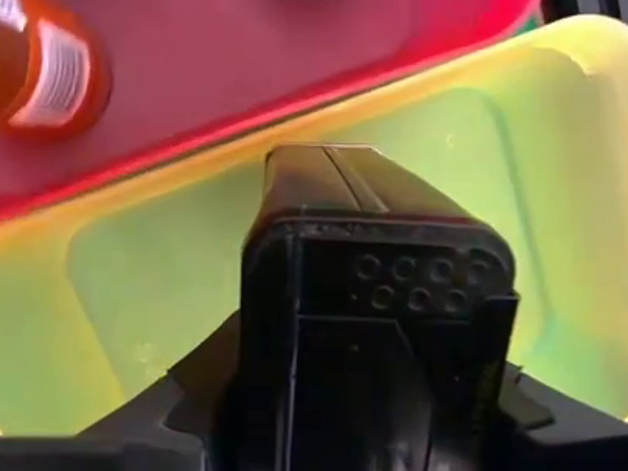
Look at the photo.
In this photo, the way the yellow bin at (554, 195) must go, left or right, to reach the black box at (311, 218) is left.
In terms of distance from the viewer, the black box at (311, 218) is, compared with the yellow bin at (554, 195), closer.
